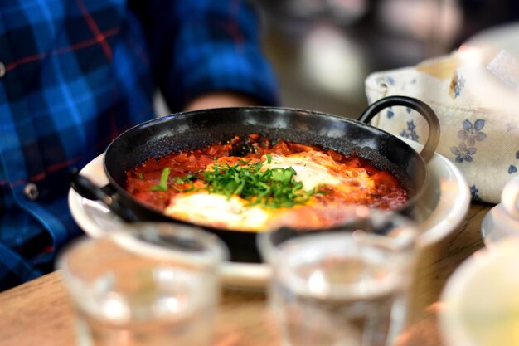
Question: Range to the green herb garnish seen at (258, 184)? [mm]
Answer: 626mm

Question: Roughly how long would you say the glass rim seen at (155, 250) is? [mm]
Answer: 78mm

Question: How long is the green herb garnish seen at (258, 184), measured along its longest visible side? [mm]
Answer: 70mm

Question: In terms of depth, which comes first from the camera: the glass rim seen at (155, 250) or the black cast iron skillet seen at (271, 129)?
Answer: The glass rim

Question: Compute the depth of the shakshuka in pan seen at (262, 184) in camera coordinates. [mm]
Answer: 624mm

